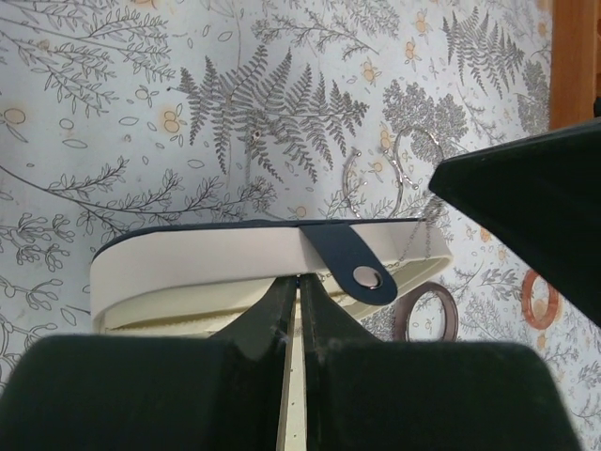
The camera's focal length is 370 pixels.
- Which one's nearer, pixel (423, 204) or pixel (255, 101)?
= pixel (255, 101)
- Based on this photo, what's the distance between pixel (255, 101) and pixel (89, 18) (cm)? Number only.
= 10.7
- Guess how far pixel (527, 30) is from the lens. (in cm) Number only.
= 45.8
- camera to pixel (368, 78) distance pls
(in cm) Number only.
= 31.4
